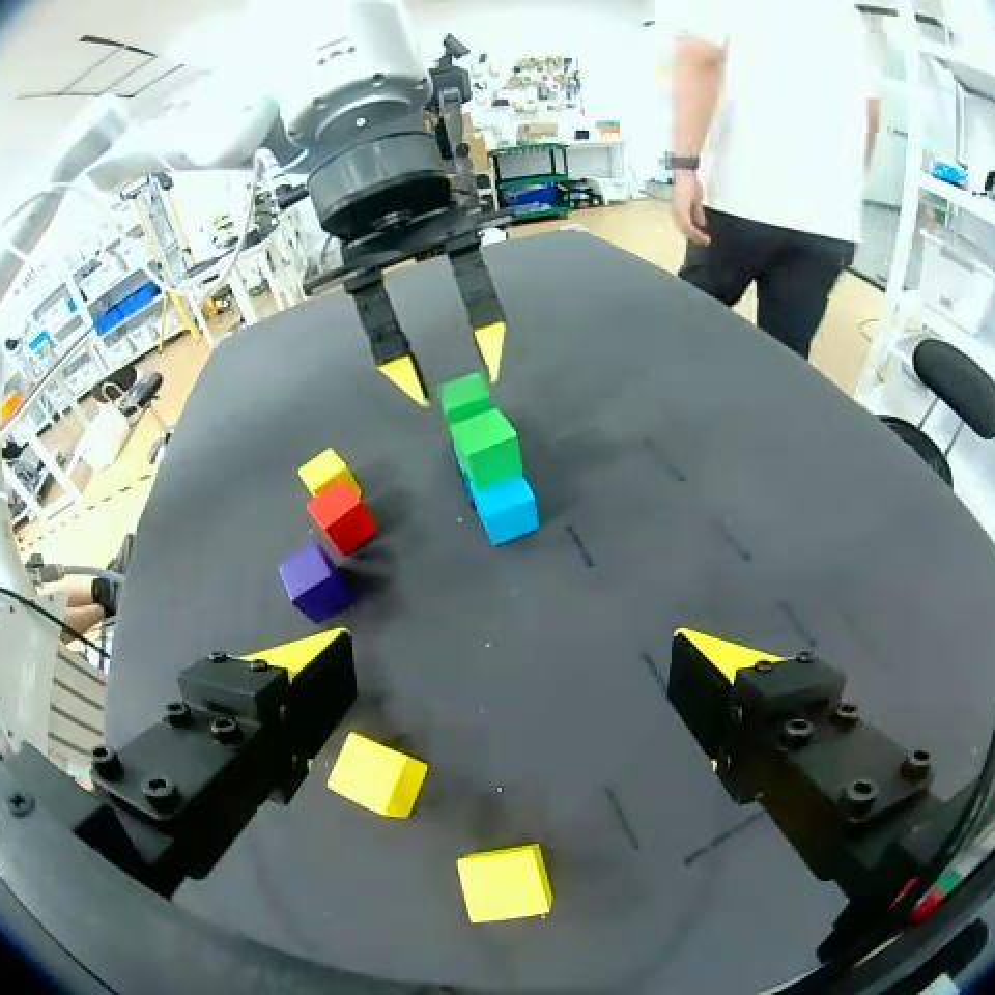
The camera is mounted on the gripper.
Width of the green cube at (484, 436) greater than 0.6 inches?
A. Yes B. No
A
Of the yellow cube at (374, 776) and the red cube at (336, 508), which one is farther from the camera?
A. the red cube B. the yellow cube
A
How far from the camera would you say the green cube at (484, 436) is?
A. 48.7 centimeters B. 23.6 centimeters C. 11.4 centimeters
B
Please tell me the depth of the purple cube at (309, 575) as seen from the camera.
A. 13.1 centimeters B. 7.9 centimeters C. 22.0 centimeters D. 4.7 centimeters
C
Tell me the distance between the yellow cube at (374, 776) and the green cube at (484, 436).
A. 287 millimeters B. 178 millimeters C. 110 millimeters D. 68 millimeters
B
